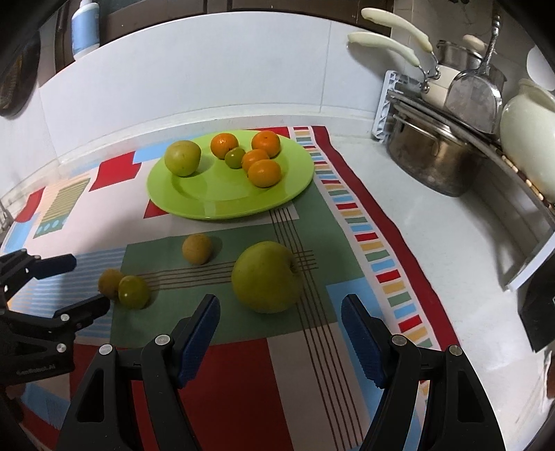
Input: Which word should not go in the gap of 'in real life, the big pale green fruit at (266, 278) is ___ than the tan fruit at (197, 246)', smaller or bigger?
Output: Smaller
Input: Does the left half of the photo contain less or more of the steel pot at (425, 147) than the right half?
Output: Less
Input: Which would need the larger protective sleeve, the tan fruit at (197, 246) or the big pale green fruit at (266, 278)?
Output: The big pale green fruit
